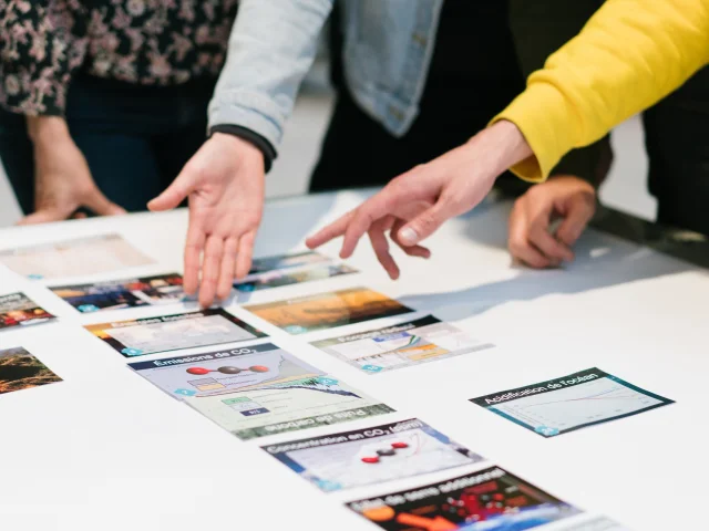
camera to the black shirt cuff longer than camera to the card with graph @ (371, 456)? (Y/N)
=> Y.
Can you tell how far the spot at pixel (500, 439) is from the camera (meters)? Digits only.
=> 1.27
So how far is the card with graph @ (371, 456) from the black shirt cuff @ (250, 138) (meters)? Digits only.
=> 0.54
